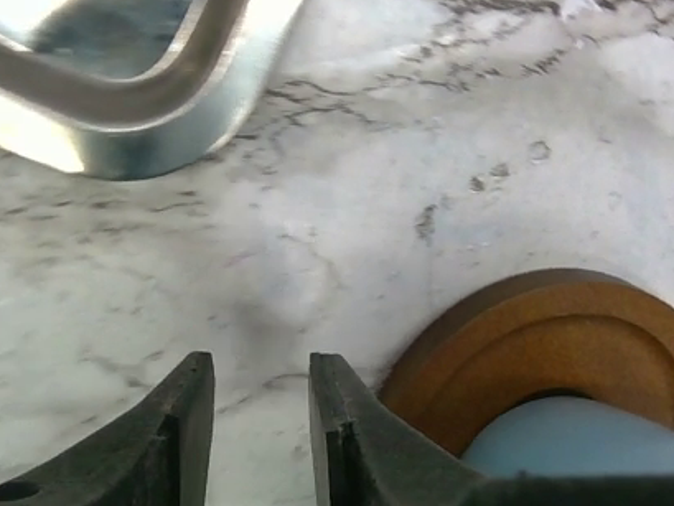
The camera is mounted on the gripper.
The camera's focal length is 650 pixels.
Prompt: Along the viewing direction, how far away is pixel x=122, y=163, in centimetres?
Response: 14 centimetres

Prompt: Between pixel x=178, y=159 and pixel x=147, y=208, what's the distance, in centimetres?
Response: 2 centimetres

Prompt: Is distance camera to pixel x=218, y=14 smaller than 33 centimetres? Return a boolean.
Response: true

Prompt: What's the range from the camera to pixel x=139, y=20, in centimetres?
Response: 15 centimetres

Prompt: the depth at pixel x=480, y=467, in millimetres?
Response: 178 millimetres

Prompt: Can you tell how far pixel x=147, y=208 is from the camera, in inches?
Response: 6 inches

